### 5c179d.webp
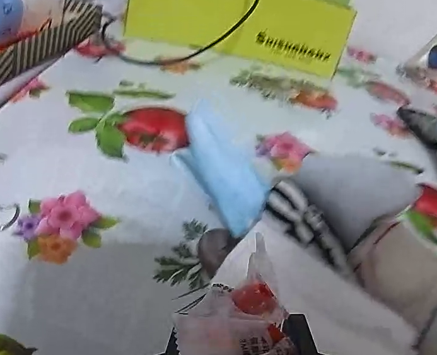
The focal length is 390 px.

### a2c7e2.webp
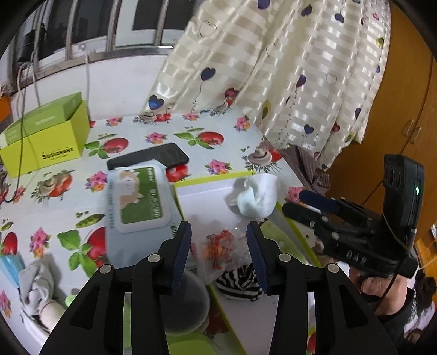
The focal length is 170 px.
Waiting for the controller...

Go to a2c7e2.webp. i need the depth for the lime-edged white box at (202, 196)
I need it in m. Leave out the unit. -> 0.282
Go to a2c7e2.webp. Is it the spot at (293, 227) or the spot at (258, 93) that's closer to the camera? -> spot at (293, 227)
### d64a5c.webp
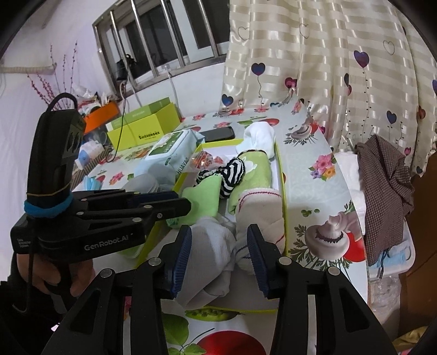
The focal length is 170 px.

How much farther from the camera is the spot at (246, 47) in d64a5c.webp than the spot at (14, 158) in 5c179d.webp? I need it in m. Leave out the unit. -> 0.149
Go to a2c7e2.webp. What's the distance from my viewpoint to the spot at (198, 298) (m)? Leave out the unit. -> 0.126
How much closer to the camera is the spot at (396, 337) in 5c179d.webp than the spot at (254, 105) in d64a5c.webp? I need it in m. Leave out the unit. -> 0.383
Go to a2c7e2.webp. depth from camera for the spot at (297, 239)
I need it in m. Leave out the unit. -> 0.231
